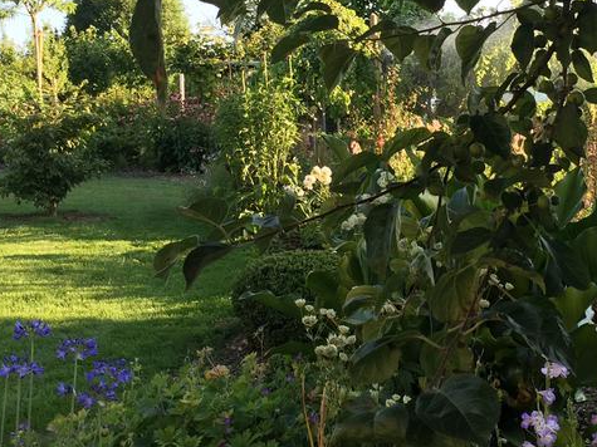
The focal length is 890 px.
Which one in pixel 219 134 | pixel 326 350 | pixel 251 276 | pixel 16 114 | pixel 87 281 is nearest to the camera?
pixel 326 350

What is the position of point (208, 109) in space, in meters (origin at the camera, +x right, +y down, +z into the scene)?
(-1.66, -2.12, 16.64)

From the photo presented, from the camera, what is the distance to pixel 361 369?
31.3 inches

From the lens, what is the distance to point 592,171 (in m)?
5.14

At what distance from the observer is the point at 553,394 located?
2136mm

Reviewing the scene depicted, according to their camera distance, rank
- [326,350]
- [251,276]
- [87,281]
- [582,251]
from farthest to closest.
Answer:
1. [87,281]
2. [251,276]
3. [582,251]
4. [326,350]

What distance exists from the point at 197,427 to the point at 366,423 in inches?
81.4

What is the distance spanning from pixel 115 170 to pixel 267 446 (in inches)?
568

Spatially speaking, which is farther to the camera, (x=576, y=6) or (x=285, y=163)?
(x=285, y=163)

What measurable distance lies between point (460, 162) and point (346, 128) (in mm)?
9545

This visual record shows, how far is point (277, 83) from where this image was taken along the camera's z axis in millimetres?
8959

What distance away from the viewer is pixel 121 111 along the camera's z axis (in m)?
17.5

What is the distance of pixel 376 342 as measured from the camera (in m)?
0.81

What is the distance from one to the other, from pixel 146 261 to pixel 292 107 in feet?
6.98

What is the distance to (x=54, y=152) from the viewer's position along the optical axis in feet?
35.2

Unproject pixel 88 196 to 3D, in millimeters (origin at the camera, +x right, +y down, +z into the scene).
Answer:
(-2937, -412, 13060)

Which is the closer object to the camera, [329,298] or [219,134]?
[329,298]

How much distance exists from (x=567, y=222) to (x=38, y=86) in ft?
52.0

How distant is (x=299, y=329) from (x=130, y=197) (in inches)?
337

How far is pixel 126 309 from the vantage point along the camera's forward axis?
257 inches

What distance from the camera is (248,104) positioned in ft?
28.3

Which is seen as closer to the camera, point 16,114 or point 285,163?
point 285,163

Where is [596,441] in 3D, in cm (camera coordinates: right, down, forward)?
(67, 49, 198)
